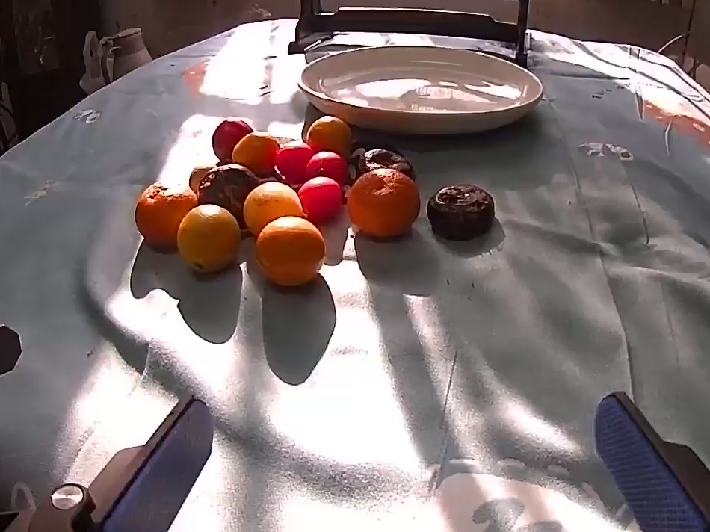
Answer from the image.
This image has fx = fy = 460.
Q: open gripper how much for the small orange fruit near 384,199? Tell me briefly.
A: Best guess: 45 mm.
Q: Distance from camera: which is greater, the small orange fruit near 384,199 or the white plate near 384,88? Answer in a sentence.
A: The more distant is the white plate.
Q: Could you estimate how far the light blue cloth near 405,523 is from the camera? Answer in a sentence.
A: The depth is 135 mm.
